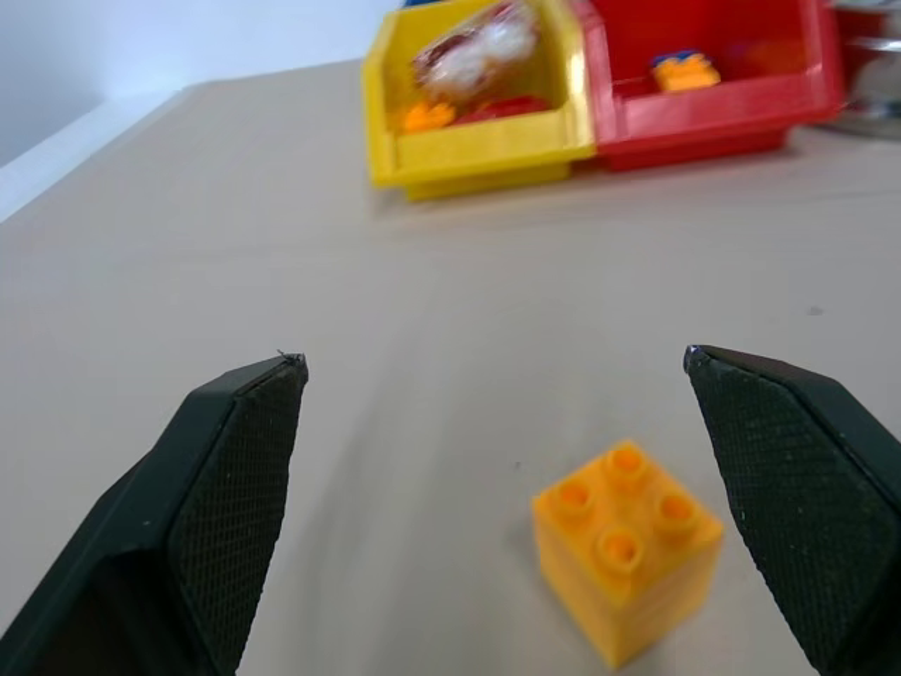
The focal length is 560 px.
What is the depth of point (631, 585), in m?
0.120
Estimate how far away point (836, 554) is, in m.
0.064
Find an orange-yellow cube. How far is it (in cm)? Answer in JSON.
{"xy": [627, 542], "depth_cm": 12.3}
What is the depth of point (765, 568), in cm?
7.9
